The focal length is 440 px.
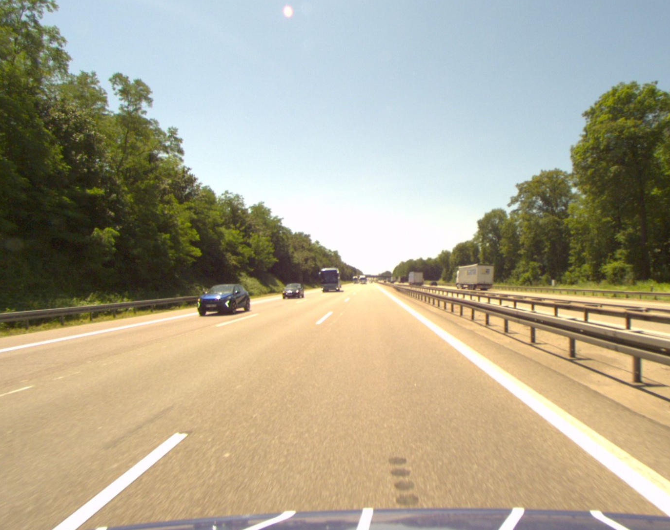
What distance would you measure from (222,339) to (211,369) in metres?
4.80

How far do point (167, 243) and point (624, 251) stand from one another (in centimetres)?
6448

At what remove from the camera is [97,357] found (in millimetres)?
11112

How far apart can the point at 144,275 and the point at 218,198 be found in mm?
49972

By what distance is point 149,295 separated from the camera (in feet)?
107

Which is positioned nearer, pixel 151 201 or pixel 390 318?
pixel 390 318

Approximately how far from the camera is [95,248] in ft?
95.9

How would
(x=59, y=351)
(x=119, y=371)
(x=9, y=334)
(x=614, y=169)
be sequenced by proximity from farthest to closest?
(x=614, y=169), (x=9, y=334), (x=59, y=351), (x=119, y=371)

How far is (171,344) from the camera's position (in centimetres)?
1299

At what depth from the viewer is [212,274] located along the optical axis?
52.7m

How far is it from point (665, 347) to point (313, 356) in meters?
7.92

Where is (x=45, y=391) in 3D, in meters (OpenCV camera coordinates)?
(-4.74, 2.11, 7.65)

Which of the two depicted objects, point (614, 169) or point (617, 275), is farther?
point (617, 275)

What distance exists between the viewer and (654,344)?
9.89m

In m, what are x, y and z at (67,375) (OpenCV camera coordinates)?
(-5.12, 2.16, 8.92)

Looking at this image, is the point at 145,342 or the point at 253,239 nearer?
the point at 145,342

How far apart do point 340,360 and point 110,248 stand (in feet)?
84.2

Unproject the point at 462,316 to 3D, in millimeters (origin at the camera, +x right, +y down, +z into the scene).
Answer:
(5269, 2151, 17717)

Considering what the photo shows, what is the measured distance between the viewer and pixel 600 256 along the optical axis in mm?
71260

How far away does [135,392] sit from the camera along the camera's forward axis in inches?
287

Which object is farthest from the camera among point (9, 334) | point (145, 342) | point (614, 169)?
point (614, 169)

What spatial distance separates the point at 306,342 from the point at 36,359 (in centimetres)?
652

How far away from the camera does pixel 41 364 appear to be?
10478mm
